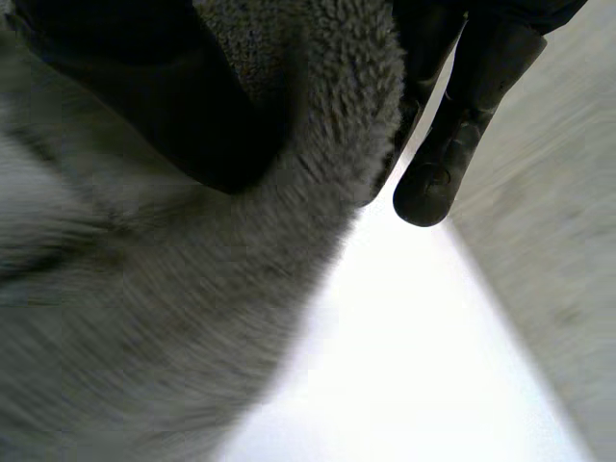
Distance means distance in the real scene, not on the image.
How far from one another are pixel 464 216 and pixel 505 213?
6.1 centimetres

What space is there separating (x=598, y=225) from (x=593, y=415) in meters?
0.237

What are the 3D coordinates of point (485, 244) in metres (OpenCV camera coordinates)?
(0.274, 0.026, 0.572)

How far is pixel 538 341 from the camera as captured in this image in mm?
513

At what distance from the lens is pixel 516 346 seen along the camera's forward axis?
530mm

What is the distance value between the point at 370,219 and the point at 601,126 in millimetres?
326

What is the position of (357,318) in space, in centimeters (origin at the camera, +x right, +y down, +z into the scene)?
(4.9, 8.3, 35.0)

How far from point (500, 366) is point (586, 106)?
363 millimetres

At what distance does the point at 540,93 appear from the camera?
0.537 meters

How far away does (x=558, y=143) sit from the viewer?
1.697ft

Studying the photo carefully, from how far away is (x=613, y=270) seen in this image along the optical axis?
465 mm

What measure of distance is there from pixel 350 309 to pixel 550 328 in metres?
0.333

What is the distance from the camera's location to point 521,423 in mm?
443

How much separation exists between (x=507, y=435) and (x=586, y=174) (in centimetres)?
34.2

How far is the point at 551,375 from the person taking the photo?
1.638ft

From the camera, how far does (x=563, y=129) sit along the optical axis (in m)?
0.514

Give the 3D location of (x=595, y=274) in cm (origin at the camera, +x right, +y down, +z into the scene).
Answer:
(37.0, 6.0, 47.7)

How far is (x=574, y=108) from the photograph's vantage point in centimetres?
50.9
